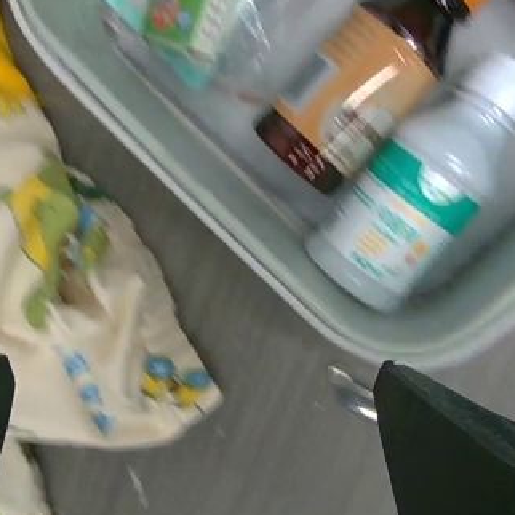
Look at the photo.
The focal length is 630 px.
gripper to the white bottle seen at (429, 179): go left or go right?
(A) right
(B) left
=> A
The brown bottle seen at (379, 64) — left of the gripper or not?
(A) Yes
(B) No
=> B
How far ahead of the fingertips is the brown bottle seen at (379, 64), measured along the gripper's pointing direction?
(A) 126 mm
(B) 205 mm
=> A
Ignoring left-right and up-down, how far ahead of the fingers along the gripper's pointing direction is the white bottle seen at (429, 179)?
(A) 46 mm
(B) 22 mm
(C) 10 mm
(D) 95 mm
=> D
